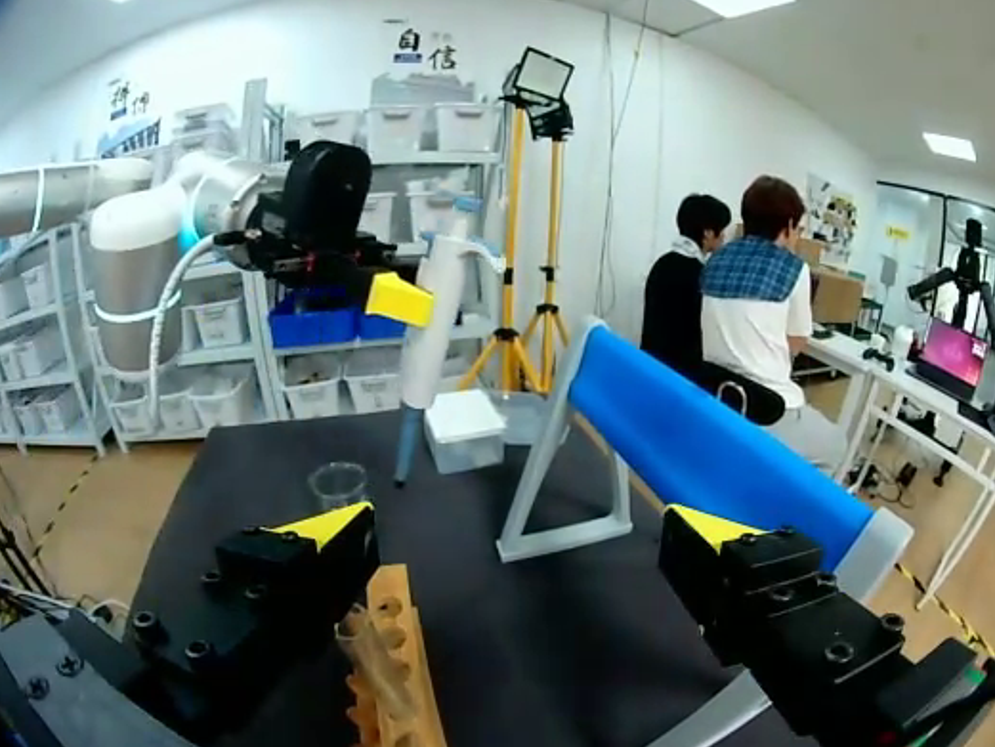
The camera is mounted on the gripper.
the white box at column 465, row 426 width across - 11.1 centimeters
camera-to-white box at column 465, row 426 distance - 56.6 centimeters
